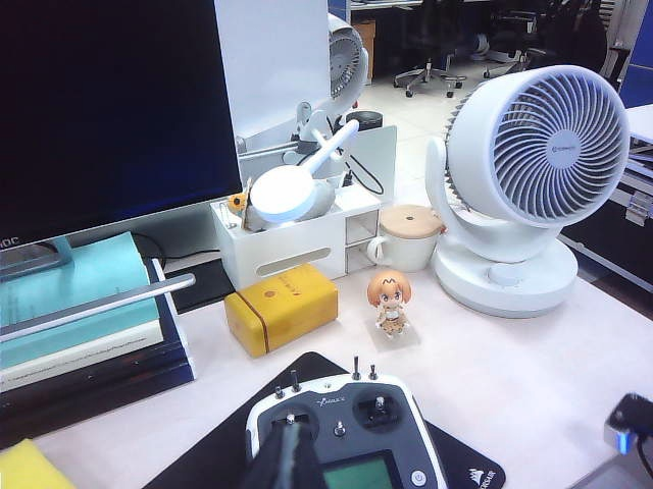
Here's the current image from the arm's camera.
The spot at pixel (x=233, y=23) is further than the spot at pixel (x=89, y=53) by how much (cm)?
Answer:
The depth of the spot at pixel (x=233, y=23) minus the depth of the spot at pixel (x=89, y=53) comes out to 28.3 centimeters.
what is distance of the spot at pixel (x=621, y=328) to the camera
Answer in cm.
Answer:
The distance from the camera to the spot at pixel (x=621, y=328) is 64.3 centimeters.
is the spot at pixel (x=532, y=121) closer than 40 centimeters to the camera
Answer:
nope
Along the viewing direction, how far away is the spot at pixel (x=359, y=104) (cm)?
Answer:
The camera is separated from the spot at pixel (x=359, y=104) by 430.3 centimeters.
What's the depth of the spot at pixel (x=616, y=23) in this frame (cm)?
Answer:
The depth of the spot at pixel (x=616, y=23) is 250.8 centimeters.
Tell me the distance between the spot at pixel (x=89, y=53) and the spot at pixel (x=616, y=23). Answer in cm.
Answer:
In the real scene, the spot at pixel (x=89, y=53) and the spot at pixel (x=616, y=23) are separated by 289.1 centimeters, point to point.
